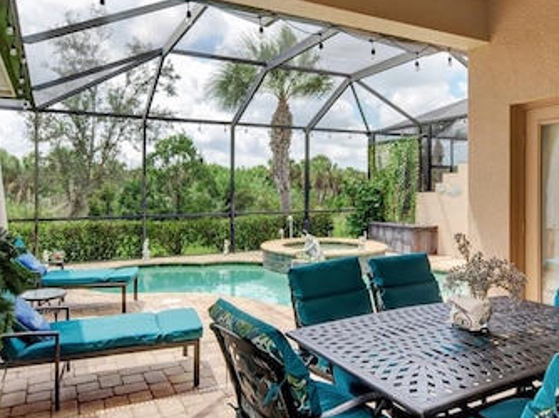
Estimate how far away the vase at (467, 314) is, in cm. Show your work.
Edges: (449, 313), (492, 313)
True size ≈ 22.0 cm
Size in the image = 492 − 449 = 43 px
Focal length ≈ 450 px
Depth = focal length × true size / size in the image = 450 × 22.0 / 43 = 230.2 cm
